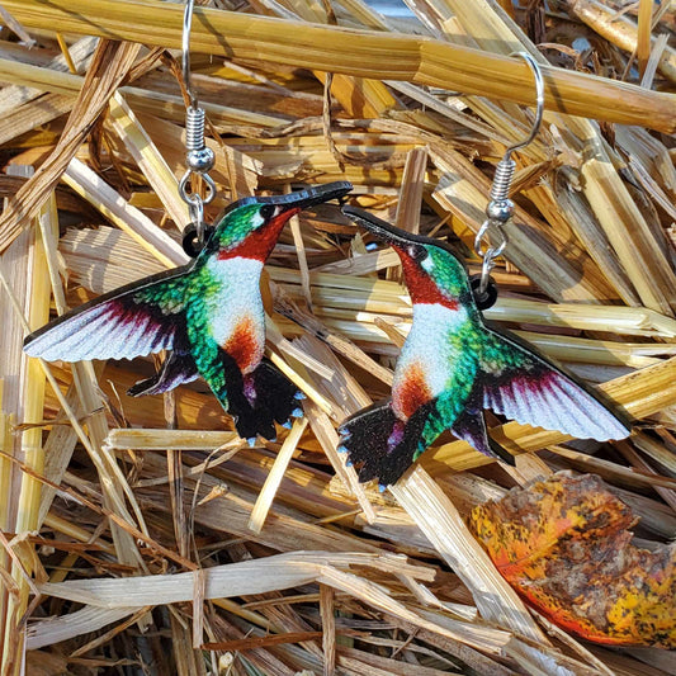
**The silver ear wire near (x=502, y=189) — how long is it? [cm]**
2.5 cm.

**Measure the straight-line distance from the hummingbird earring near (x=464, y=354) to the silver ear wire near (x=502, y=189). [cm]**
1.8 cm.

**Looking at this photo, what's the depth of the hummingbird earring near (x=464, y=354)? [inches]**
5.4 in.

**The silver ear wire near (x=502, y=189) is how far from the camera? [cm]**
13.7 cm.

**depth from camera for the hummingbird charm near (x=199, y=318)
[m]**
0.140 m.

